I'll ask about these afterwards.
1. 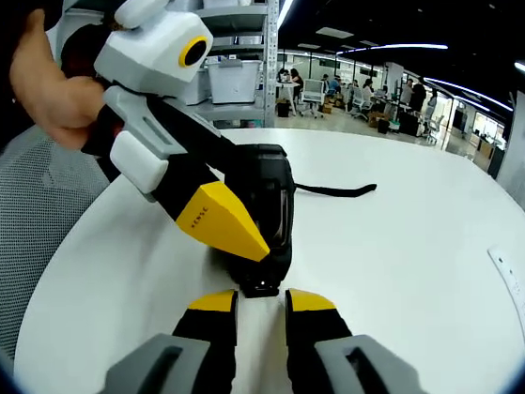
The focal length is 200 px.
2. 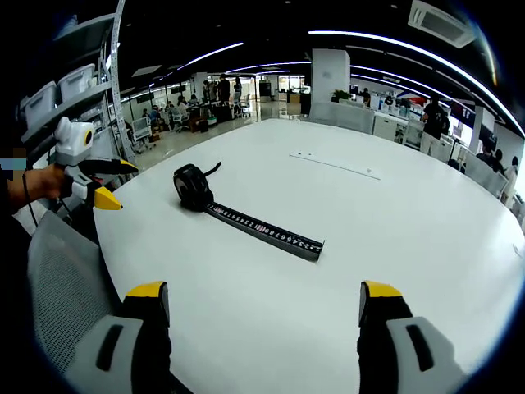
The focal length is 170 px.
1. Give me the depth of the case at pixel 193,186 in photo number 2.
roughly 31.1 centimeters
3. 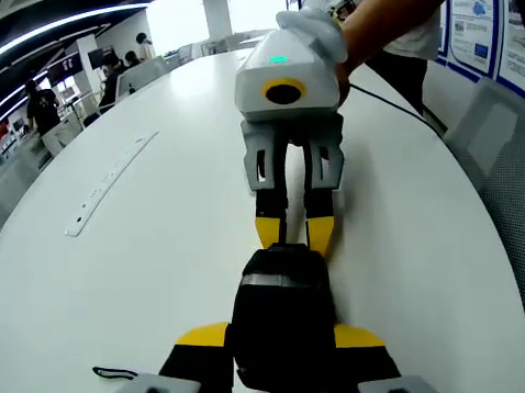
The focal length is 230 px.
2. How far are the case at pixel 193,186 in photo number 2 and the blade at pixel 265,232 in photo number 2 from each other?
roughly 16.3 centimeters
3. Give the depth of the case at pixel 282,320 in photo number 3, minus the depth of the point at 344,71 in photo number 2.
-350.0 centimeters
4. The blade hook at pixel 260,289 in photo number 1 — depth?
roughly 12.8 centimeters
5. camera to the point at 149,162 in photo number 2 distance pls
roughly 262.8 centimeters
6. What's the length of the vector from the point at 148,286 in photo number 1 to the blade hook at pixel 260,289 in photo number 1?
roughly 9.2 centimeters
